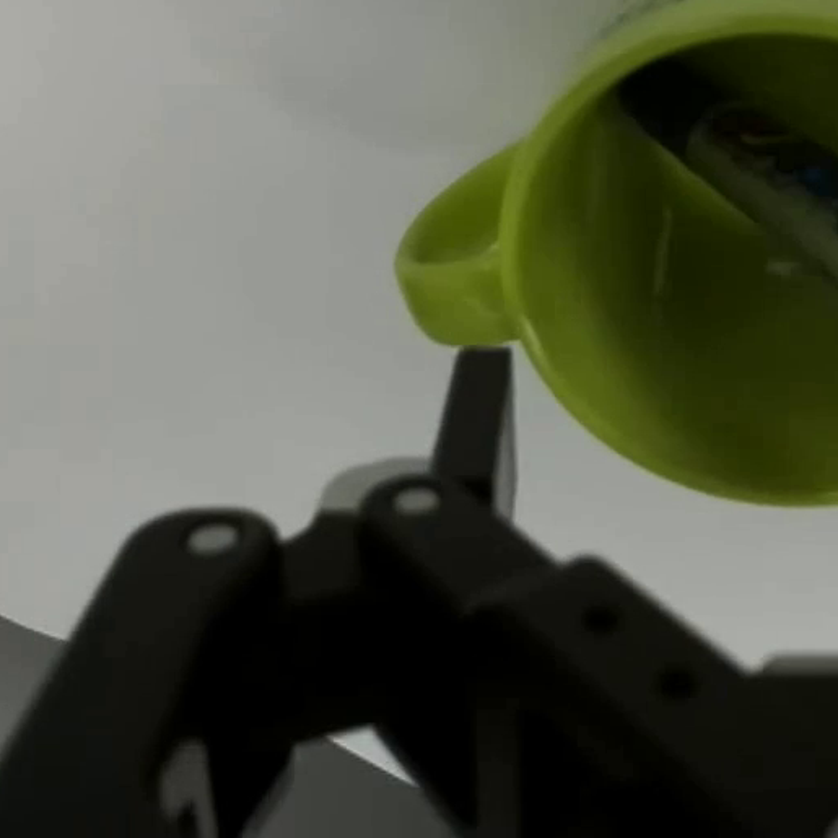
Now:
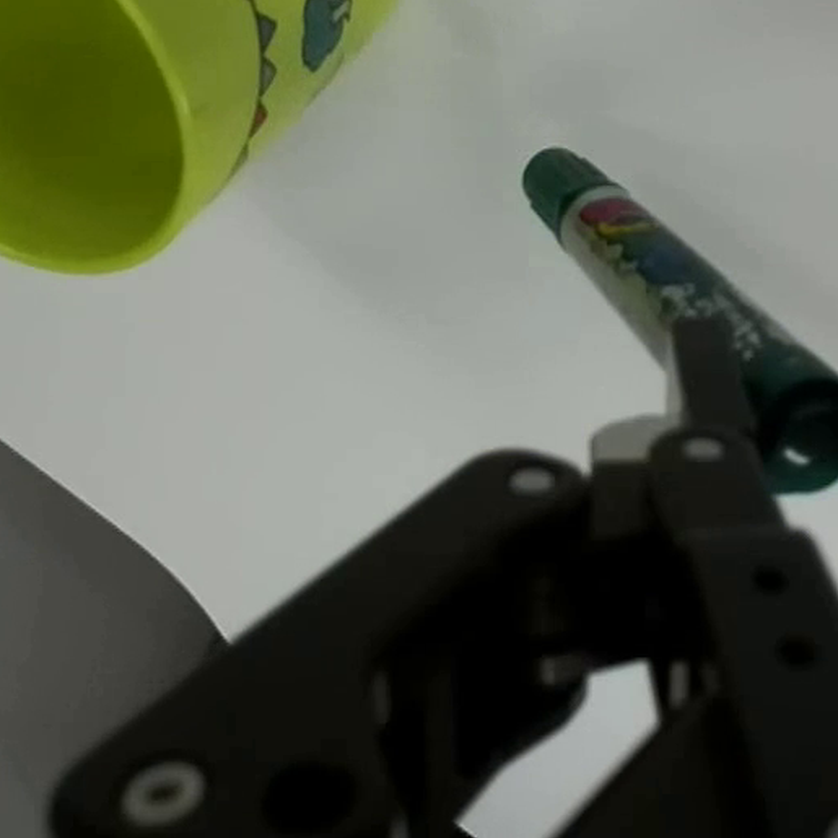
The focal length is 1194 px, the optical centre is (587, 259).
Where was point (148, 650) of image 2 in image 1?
out of view
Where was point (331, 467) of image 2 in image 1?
hidden
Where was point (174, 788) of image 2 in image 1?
on the gripper
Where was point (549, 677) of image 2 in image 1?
on the gripper
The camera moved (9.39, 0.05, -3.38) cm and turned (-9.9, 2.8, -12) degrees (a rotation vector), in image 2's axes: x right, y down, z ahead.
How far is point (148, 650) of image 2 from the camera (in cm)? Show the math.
In image 1: out of view, so can't triangulate
Depth by eye ≈ 78.2 cm
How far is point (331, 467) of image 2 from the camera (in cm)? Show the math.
In image 1: hidden, so can't triangulate
Depth by eye ≈ 41.3 cm
